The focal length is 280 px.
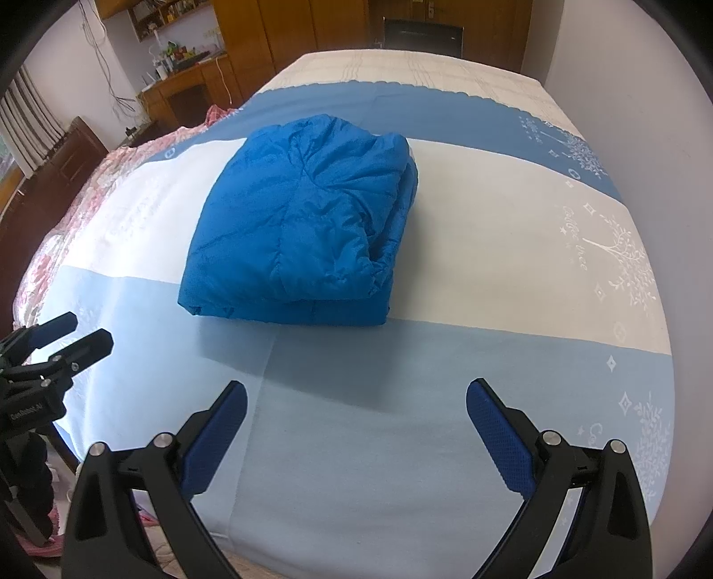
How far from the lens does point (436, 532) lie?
180mm

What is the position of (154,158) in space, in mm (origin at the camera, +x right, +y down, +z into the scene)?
(-473, -338, 446)

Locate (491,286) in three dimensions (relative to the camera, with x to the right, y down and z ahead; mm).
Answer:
(155, -19, 289)

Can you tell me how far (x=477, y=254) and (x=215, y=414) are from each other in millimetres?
315

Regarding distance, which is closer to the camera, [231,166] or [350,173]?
[350,173]

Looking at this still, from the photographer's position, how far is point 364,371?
0.251 meters

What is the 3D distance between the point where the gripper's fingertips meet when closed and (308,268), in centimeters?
8.3

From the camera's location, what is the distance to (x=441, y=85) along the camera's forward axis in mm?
524

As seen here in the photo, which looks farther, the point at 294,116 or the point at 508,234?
the point at 294,116

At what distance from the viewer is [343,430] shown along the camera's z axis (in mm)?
225

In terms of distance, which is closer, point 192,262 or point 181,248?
point 192,262

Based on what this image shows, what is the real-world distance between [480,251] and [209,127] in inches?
24.23

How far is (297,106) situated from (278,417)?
0.585m

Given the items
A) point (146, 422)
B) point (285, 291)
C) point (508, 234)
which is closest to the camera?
point (285, 291)

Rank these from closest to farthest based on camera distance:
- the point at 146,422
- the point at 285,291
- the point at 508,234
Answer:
the point at 285,291 → the point at 146,422 → the point at 508,234

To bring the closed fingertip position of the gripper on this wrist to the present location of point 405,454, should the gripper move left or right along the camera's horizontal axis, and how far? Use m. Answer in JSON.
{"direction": "right", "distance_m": 0.042}

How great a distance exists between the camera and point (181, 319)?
283 millimetres

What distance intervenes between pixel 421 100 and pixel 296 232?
52.6 cm

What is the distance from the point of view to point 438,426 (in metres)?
0.224

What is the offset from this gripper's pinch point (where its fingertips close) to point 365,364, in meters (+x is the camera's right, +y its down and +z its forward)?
(0.007, 0.021, 0.125)

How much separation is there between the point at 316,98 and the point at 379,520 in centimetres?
72.5

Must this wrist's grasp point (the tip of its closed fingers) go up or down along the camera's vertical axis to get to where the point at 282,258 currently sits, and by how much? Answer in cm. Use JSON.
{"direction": "up", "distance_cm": 6.6}

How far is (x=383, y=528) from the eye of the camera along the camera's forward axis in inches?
7.25

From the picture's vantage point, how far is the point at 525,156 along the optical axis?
399 millimetres

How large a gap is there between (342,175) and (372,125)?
0.993 ft

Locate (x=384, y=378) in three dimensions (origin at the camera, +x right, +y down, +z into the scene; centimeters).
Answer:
(2.6, 7.0, 24.7)

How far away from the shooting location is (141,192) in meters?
0.398
